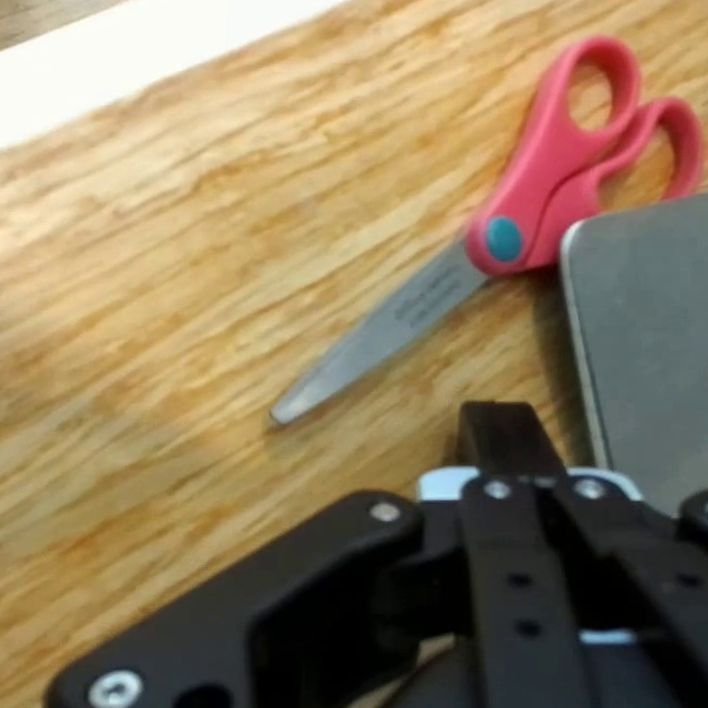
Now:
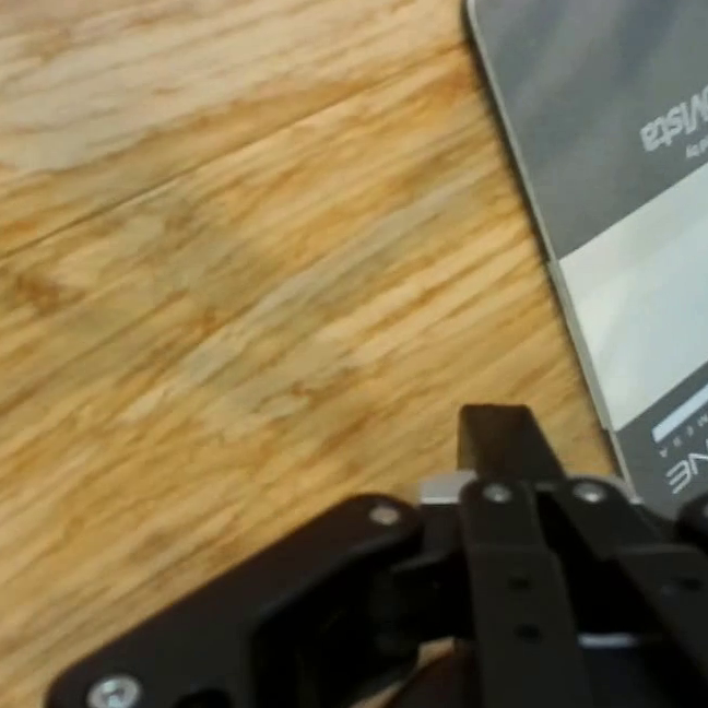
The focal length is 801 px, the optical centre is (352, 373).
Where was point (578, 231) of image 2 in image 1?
out of view
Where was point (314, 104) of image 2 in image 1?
hidden
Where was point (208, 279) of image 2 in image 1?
out of view
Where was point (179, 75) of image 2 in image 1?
hidden
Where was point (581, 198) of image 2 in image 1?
out of view
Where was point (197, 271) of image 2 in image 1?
out of view
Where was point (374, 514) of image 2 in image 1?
on the gripper
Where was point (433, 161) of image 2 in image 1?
hidden
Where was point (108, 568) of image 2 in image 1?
out of view
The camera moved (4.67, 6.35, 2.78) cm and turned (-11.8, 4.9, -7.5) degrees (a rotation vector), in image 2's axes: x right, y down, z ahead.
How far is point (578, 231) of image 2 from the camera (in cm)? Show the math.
Same point in image 1: out of view, so can't triangulate
Depth by eye ≈ 21.0 cm
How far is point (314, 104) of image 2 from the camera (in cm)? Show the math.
Same point in image 1: hidden, so can't triangulate
Depth by eye ≈ 16.8 cm
